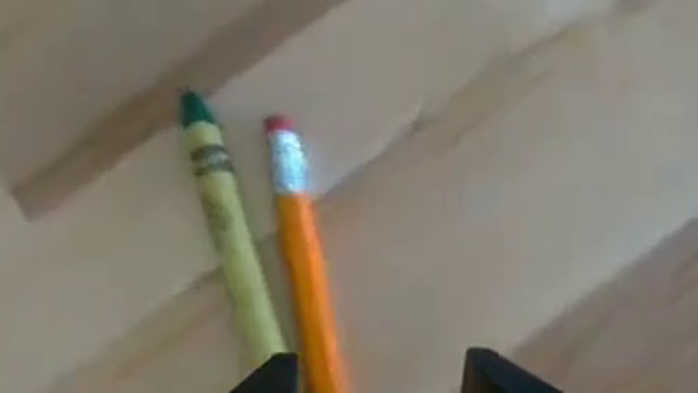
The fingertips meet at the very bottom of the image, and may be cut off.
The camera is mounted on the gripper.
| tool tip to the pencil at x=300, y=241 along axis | 1.8 inches |
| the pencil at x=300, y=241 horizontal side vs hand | left |
